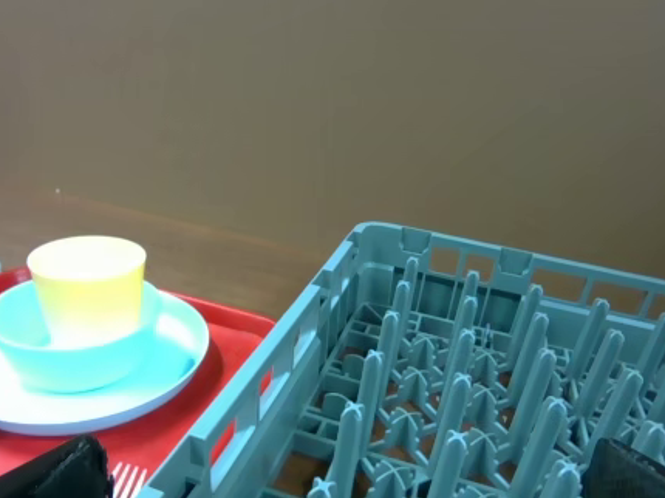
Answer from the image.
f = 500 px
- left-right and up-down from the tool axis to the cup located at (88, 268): Left by 7.5 inches and down by 3.0 inches
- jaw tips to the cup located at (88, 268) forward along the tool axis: 10.3 inches
